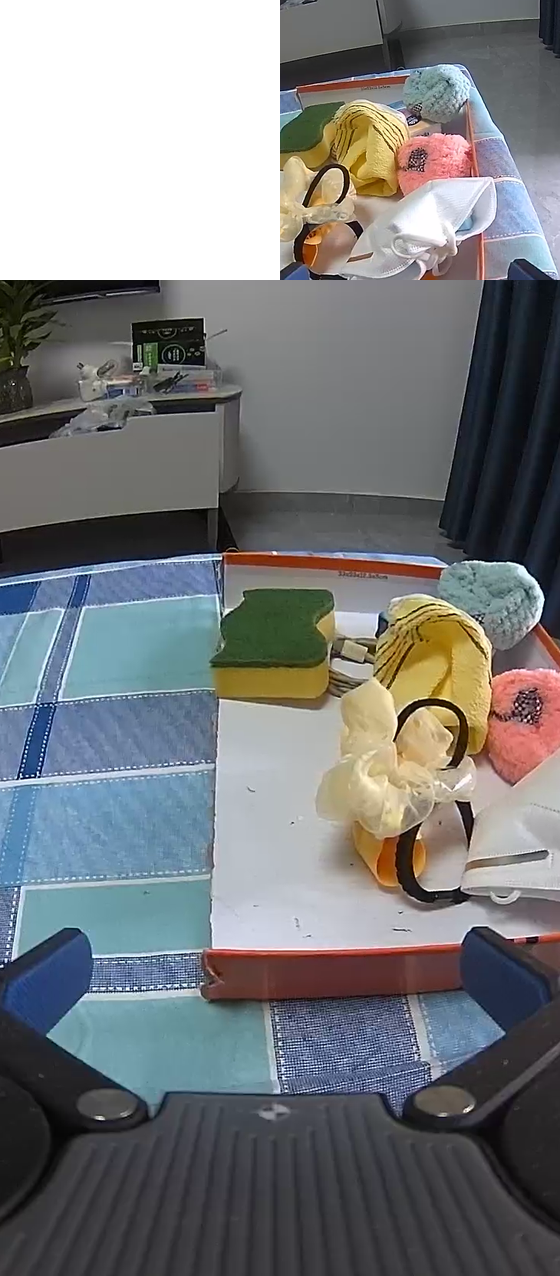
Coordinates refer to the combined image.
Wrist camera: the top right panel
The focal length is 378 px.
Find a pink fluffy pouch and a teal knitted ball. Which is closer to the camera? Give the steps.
Pink fluffy pouch: at (436, 158), depth ~ 32.1 cm
Teal knitted ball: at (438, 90), depth ~ 38.6 cm
Comparison: 32.1 < 38.6
Closer to the camera: pink fluffy pouch
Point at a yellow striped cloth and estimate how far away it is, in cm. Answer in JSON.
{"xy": [373, 138], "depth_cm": 33.7}
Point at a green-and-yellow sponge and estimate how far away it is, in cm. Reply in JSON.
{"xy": [300, 138], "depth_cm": 42.4}
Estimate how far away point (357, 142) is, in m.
0.360
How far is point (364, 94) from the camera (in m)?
0.487
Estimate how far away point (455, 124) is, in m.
0.422
